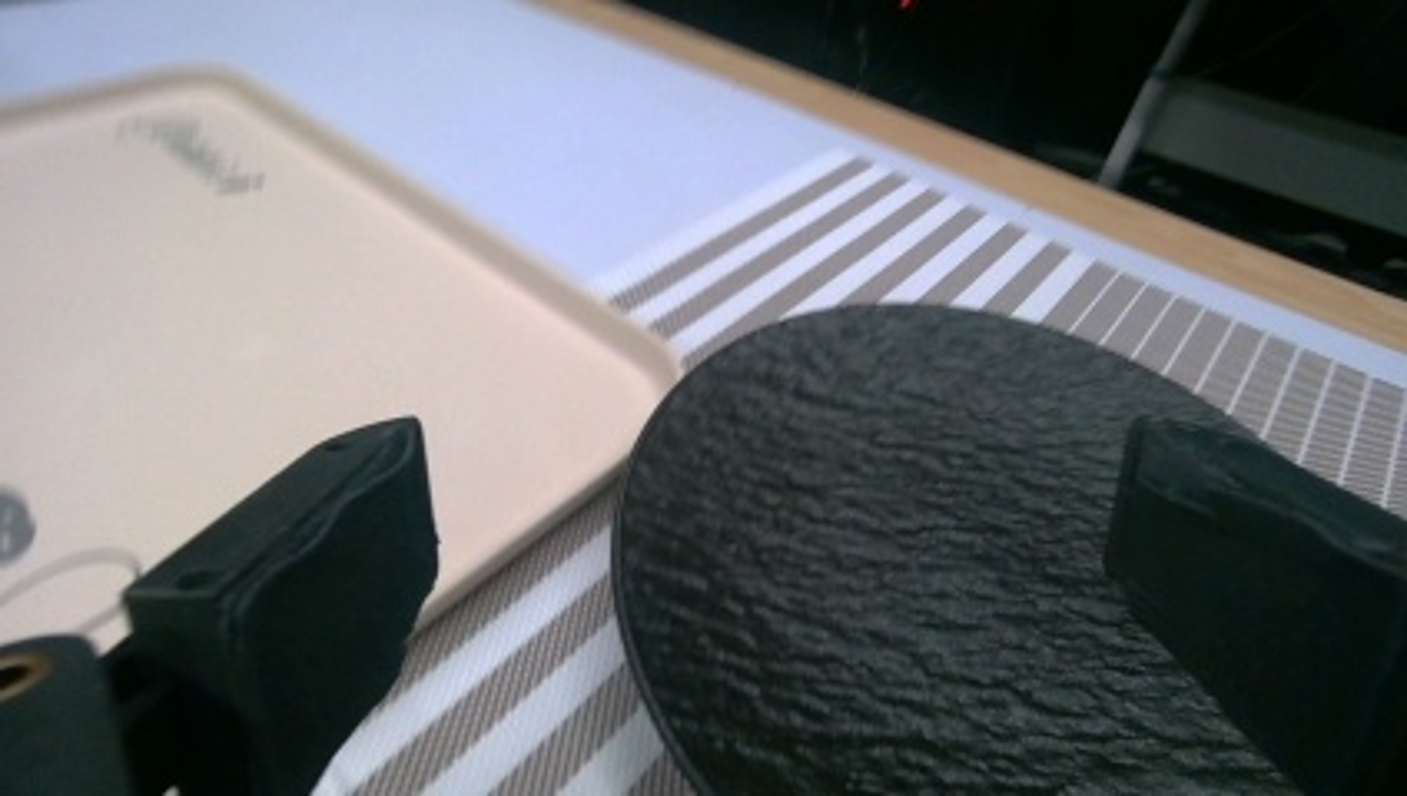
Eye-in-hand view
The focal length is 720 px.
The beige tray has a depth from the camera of 28 cm.
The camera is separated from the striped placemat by 18 cm.
